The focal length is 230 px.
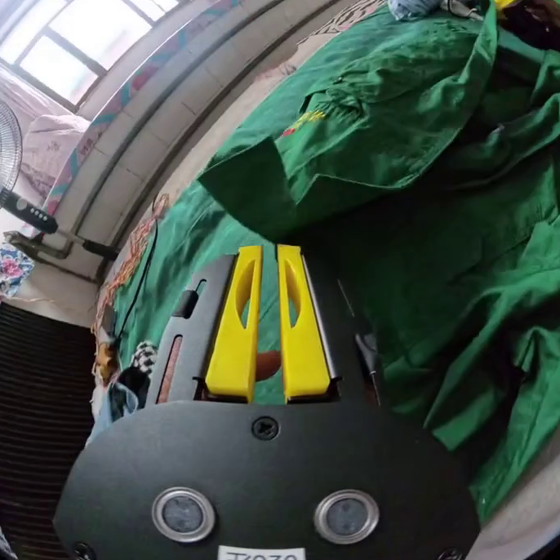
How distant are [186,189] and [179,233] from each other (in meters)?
0.171

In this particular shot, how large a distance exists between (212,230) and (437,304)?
0.519m

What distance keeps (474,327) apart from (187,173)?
92.4cm

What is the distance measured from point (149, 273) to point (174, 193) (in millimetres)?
317

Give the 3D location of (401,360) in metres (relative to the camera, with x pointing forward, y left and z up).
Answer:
(0.245, -0.143, -0.098)

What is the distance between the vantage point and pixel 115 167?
1.058 m

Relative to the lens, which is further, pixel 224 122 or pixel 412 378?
pixel 224 122

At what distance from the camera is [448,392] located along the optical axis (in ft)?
0.680

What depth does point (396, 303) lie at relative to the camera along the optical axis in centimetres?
26.3

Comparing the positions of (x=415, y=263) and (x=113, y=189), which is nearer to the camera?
(x=415, y=263)

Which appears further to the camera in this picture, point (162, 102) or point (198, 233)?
point (162, 102)

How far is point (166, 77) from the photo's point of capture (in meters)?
0.893

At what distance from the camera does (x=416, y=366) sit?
0.768 feet

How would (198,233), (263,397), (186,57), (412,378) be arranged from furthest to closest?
(186,57) > (198,233) > (263,397) > (412,378)

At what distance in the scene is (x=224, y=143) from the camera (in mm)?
656

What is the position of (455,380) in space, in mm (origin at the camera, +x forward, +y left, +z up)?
(206, -198, -119)

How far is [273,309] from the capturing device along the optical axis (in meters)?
0.398

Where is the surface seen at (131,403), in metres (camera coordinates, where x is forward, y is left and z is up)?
(0.307, 0.243, -0.213)

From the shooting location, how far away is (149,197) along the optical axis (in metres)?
1.321

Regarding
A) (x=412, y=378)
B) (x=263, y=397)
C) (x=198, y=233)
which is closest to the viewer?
(x=412, y=378)

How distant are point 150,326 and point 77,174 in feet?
3.690

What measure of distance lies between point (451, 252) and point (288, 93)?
652 mm

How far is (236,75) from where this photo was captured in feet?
3.685
